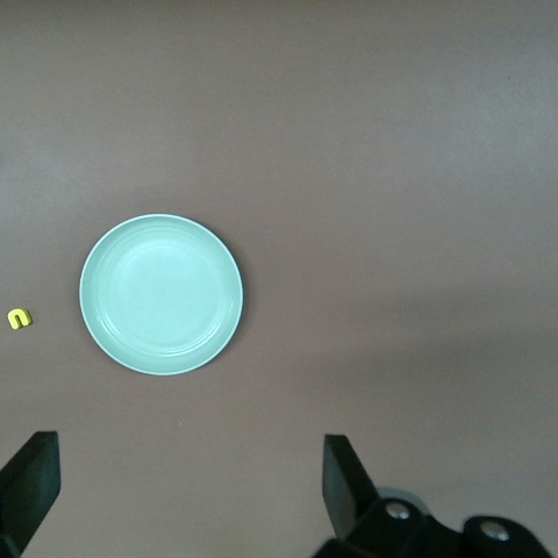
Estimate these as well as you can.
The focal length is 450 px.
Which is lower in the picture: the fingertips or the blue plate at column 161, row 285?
the fingertips
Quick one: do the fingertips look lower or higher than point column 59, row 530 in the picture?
higher
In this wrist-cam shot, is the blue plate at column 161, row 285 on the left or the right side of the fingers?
left
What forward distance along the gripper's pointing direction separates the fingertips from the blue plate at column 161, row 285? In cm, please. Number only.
40
